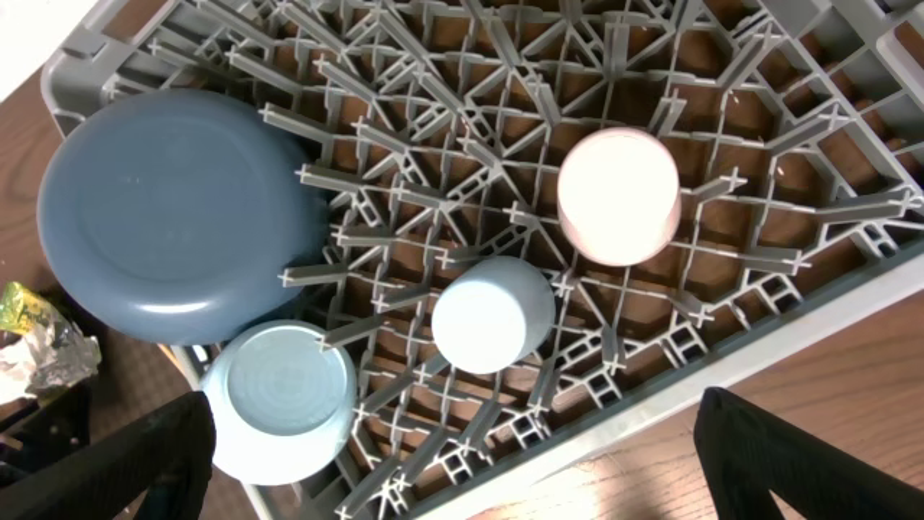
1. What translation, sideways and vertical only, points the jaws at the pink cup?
right: 7.8 cm / up: 1.2 cm
